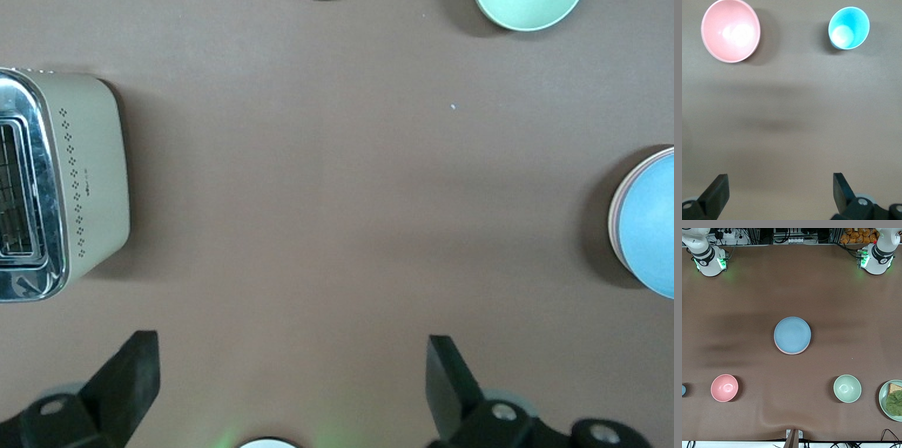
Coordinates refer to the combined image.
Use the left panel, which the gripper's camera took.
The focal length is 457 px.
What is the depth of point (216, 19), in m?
0.596
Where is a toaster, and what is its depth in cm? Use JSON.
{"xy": [86, 172], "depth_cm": 51.9}
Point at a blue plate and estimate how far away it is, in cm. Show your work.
Pixel: (665, 224)
Endpoints: (650, 156), (650, 288)
Size in the image = 288 - 156 = 132 px
Real size ~ 17.8 cm
Depth = focal length * real size / size in the image = 457 * 17.8 / 132 = 61.6 cm
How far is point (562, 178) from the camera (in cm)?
62.5
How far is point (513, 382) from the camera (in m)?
0.685
